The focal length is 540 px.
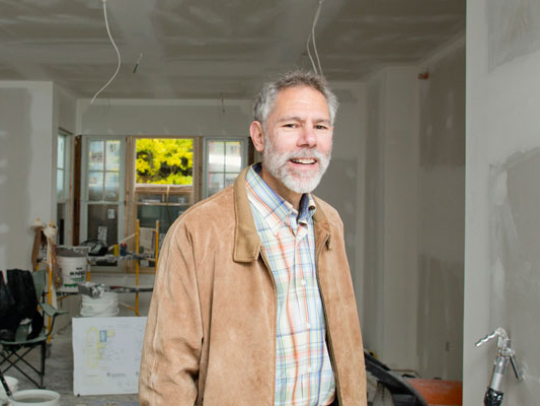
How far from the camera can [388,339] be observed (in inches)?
201

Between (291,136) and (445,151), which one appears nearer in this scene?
(291,136)

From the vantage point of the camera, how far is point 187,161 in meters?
15.0

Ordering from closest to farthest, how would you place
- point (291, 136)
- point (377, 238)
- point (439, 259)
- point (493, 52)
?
point (291, 136), point (493, 52), point (439, 259), point (377, 238)

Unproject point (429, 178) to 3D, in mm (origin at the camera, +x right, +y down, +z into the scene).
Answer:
(1385, -216, 4686)

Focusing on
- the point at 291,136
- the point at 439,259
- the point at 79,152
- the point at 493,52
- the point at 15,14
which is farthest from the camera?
the point at 79,152

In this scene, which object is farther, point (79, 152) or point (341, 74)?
point (79, 152)

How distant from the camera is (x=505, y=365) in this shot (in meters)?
1.87

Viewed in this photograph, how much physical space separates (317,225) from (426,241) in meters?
3.38

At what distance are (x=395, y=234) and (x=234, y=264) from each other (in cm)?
389

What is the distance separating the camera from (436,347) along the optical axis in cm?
446

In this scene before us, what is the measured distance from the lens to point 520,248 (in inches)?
73.0

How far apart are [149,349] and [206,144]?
595 cm

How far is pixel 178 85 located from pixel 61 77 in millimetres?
1256

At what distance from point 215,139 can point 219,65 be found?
2.10 meters

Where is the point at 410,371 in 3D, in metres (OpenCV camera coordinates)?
(1.32, 1.58, 5.03)

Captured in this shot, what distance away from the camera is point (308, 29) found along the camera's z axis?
3946mm

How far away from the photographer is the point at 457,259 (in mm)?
4018

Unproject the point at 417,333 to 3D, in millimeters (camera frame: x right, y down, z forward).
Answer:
(1364, 1200, 4964)

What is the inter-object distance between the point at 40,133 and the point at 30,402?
3.29 m

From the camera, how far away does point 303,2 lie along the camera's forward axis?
336 centimetres

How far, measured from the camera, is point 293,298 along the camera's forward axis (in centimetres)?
147

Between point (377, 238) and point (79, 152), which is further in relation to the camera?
point (79, 152)
